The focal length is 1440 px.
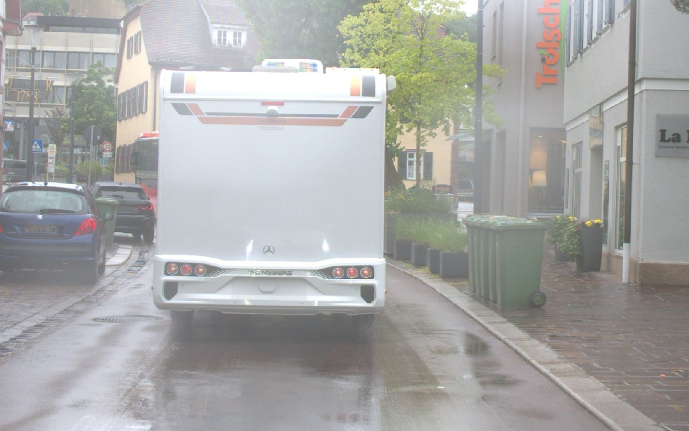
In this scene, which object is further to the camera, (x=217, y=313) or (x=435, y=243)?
(x=435, y=243)

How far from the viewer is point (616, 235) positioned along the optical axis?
25.1m

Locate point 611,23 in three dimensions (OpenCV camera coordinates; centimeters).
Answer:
(517, -369, 2793)

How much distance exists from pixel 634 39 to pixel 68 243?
992cm

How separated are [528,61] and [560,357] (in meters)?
26.2

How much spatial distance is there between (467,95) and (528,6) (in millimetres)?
8756

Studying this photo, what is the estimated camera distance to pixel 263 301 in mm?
13523

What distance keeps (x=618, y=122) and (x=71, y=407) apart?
59.6ft

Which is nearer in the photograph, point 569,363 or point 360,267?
point 569,363

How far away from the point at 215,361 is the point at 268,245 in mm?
1189

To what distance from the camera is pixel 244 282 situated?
44.5 ft

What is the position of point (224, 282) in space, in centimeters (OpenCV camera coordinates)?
(-112, 62, 1352)

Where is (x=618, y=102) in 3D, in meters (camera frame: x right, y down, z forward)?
(4.96, -2.03, 26.15)

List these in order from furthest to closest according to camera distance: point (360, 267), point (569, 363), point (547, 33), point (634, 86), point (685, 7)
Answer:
1. point (547, 33)
2. point (634, 86)
3. point (685, 7)
4. point (360, 267)
5. point (569, 363)

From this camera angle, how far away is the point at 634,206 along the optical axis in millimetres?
24504

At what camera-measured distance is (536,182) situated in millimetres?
38348

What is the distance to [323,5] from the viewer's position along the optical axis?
1467 inches

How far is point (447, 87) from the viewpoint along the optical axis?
30596 mm

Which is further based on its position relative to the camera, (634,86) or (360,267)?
(634,86)

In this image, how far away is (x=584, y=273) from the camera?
24.4m

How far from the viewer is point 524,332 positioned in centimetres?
1478

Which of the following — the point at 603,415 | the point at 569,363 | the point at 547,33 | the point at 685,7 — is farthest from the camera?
the point at 547,33

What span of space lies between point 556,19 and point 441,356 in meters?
26.5
